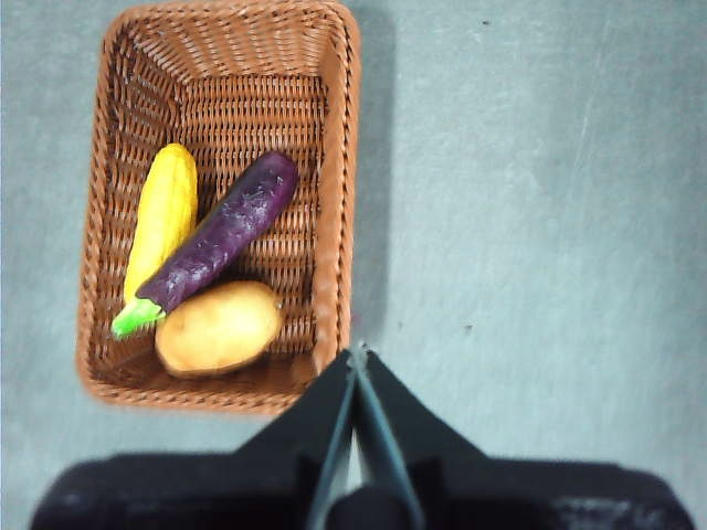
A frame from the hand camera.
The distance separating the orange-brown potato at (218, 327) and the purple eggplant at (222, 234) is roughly 64 millimeters.
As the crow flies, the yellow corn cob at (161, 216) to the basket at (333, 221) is 124 millimeters.
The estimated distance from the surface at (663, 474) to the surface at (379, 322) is 235 millimeters.
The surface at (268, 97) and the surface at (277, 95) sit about 7 millimeters from each other.
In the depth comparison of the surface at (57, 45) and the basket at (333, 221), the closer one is the basket at (333, 221).
